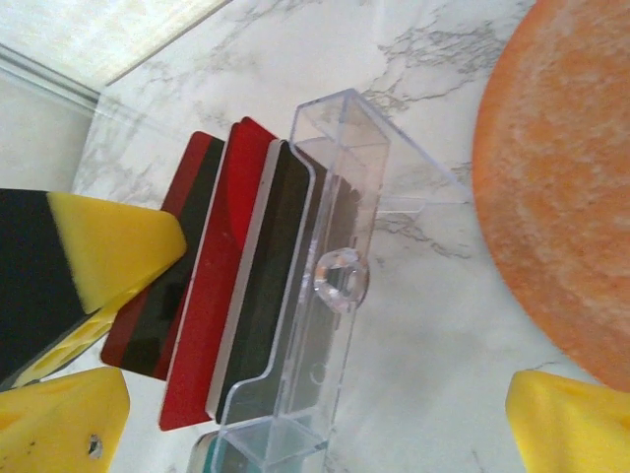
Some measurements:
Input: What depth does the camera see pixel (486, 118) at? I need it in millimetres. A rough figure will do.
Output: 175
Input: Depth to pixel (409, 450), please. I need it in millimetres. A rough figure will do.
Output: 168
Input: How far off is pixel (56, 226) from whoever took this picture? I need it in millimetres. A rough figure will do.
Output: 103
